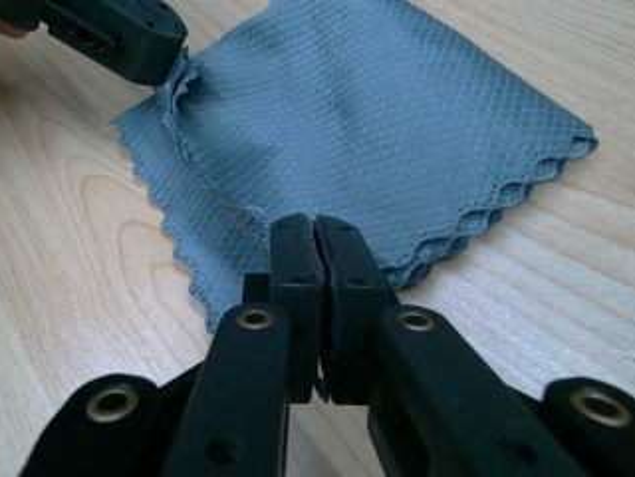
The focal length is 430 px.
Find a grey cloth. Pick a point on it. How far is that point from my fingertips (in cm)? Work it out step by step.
Where the fingertips would meet: at (308, 271), depth ~ 11.2 cm
Grey cloth: at (344, 114), depth ~ 13.4 cm
Ahead = object depth - fingertip depth = 13.4 - 11.2 = 2.2 cm
Right of the fingertips ~ 1.3 cm
Down from the fingertips ~ -4.7 cm
Distance = sqrt(ahead**2 + right**2 + down**2) = sqrt(2.2**2 + 1.3**2 + (-4.7)**2) = 5.3 cm
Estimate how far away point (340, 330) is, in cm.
7.5
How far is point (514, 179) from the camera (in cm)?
10.5
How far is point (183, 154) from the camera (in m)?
0.142
